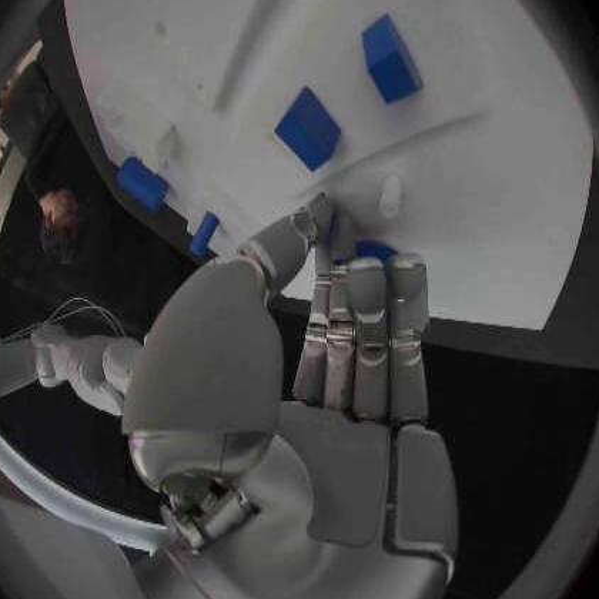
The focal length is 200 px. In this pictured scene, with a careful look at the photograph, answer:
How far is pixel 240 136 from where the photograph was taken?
0.315ft

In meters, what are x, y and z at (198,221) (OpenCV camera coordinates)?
(-0.128, -0.080, 0.222)

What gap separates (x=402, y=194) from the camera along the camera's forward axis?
9.1 centimetres

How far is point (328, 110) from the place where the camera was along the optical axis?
2.57 inches

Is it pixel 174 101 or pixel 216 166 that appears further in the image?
pixel 216 166

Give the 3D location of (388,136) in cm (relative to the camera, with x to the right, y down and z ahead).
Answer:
(3.6, -5.1, 6.3)

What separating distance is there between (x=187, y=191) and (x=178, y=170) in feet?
0.095

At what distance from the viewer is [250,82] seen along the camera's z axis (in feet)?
0.230

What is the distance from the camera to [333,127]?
0.221 ft

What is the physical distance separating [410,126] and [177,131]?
15.6cm

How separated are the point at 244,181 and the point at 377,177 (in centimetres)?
9.5

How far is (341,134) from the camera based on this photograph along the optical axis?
72 millimetres

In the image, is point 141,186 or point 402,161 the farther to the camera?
point 141,186

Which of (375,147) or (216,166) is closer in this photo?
(375,147)

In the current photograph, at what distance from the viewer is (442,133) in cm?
5.5

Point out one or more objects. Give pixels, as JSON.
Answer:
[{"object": "task board", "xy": [484, 164]}]

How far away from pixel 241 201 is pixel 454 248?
16.4 centimetres

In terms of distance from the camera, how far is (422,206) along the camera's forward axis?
3.53 inches
